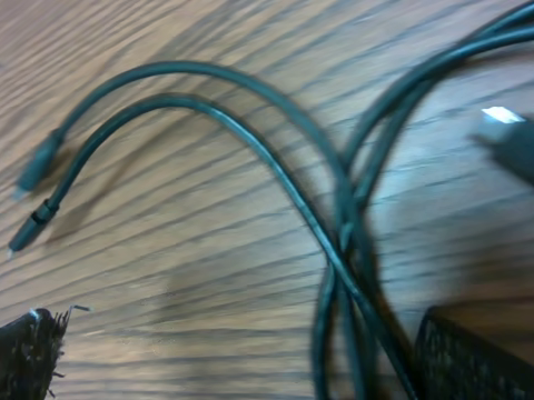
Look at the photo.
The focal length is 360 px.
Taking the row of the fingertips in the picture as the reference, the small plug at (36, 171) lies above it.
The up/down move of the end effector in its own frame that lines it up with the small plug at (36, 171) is 0.6 in up.
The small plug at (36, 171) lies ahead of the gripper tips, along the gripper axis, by 3.1 in.
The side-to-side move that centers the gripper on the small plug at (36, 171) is 3.7 in to the left.
